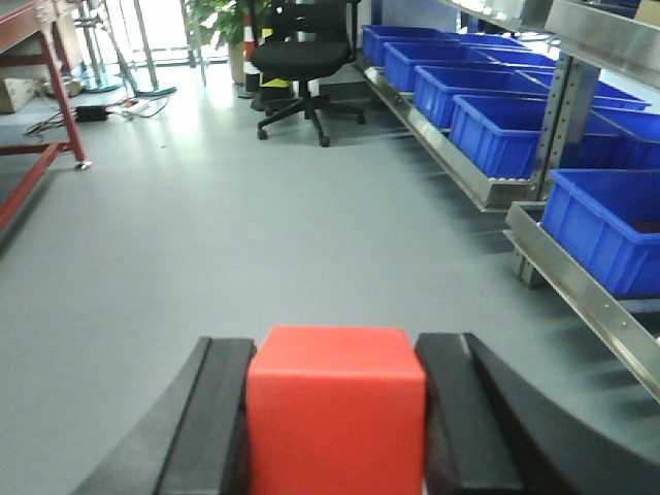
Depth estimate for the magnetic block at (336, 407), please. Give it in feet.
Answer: Approximately 0.3 ft
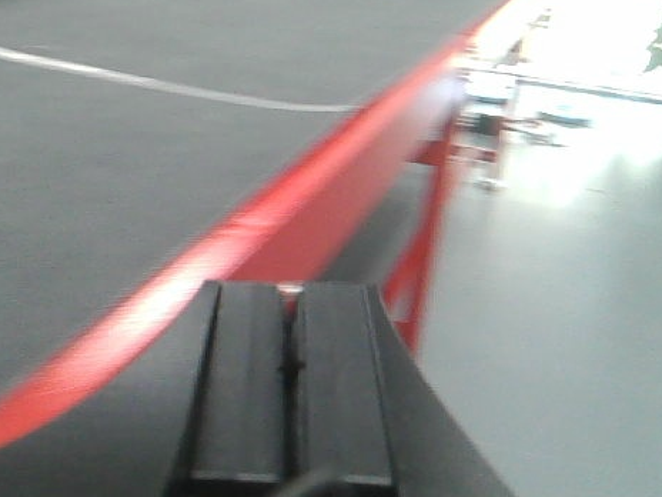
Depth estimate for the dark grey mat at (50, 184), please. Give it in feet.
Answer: Approximately 1.6 ft
